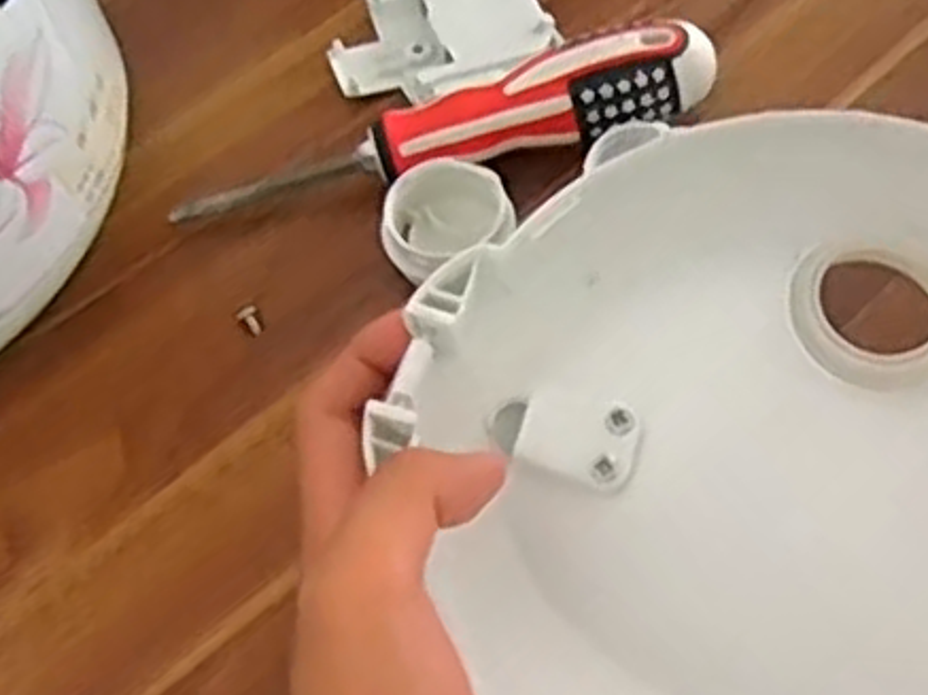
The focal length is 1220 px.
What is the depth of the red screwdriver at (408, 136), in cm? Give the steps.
Opposite edges: (174, 224), (712, 47)
Real size parallel to the image plane: about 18.8 cm
Size in pixels = sqrt((712 - 174)^2 + (224 - 47)^2) = 566 px
Distance = focal length * real size / size in pixels = 1220 * 18.8 / 566 = 40.5 cm
